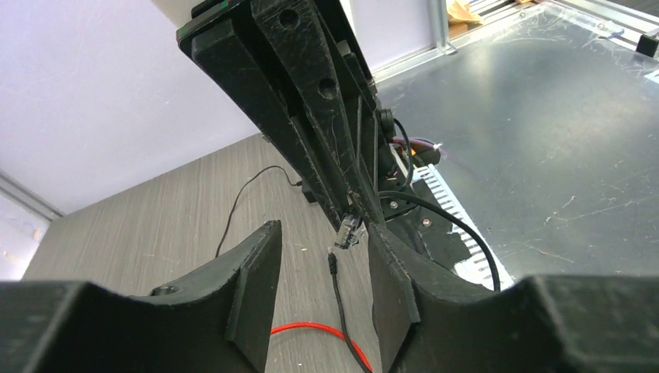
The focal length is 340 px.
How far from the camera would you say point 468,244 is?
0.418m

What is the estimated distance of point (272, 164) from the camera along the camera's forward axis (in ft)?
2.181

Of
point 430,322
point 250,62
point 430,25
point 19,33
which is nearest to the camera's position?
point 430,322

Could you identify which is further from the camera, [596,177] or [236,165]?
[236,165]

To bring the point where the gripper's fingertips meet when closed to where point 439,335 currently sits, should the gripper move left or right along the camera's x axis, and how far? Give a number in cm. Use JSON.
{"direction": "right", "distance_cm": 2.1}

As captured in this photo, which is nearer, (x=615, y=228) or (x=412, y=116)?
(x=615, y=228)

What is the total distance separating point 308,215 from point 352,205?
378mm

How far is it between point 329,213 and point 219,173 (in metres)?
0.580

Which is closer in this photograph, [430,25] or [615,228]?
[615,228]

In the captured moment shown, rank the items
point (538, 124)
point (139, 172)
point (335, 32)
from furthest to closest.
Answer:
1. point (139, 172)
2. point (538, 124)
3. point (335, 32)

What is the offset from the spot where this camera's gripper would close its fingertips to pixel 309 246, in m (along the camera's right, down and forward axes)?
(-0.027, 0.068, 0.352)

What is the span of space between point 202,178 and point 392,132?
17.39 inches

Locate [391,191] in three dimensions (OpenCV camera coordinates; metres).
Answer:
(0.091, 0.004, 0.493)

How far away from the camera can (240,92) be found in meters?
0.148

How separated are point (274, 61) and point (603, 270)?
1.306ft

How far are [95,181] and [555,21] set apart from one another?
1.065m

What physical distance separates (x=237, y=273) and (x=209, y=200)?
607 mm

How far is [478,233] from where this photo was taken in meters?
0.424

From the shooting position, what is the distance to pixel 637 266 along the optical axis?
13.45 inches

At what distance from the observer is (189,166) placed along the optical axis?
2.501 ft

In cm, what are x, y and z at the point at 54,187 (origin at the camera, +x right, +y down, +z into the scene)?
(-64.6, -0.3, 77.9)

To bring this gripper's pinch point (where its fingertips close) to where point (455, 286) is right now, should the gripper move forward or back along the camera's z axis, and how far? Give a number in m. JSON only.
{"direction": "back", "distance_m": 0.074}

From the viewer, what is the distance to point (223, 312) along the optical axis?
70 millimetres

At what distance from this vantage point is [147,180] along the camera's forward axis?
0.783 m

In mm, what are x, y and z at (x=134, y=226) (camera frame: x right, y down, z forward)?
(-399, 77, 682)

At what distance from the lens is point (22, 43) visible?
1.907ft

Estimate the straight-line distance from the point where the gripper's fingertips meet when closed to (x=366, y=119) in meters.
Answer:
0.084
